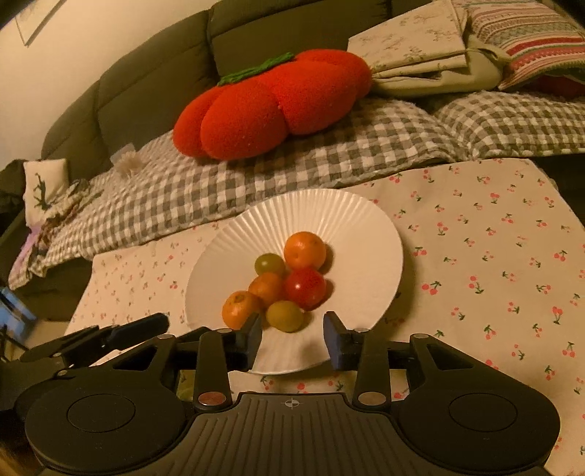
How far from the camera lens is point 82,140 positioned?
85.4 cm

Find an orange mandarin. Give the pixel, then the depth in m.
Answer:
[240, 309], 0.221 m

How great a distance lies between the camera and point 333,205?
0.957 ft

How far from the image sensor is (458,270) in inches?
8.79

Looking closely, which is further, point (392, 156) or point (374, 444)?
point (392, 156)

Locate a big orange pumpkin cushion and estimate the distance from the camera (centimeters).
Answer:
(270, 106), 32.6 centimeters

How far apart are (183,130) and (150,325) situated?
1.068 feet

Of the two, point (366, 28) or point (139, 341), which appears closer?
point (139, 341)

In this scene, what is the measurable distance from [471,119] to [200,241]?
18.44 inches

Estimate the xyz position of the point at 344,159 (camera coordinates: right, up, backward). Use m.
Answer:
(0.068, 0.126, -0.351)

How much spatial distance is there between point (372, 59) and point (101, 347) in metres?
0.642

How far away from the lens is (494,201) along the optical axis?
0.252 meters

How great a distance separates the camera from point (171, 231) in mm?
421

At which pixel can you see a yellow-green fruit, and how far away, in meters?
(285,315), 0.222 meters

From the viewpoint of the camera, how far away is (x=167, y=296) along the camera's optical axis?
0.334 metres

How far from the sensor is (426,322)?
0.668ft

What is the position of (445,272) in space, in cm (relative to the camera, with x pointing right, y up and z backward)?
(14.1, -1.8, -22.7)

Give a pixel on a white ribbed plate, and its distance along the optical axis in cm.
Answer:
[350, 216], 27.6 cm

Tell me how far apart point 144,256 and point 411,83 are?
57.7 centimetres

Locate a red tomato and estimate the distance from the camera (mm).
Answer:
[305,287], 235 mm

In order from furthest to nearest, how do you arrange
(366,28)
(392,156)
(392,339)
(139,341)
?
1. (366,28)
2. (392,156)
3. (392,339)
4. (139,341)

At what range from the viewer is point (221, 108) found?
34.3cm
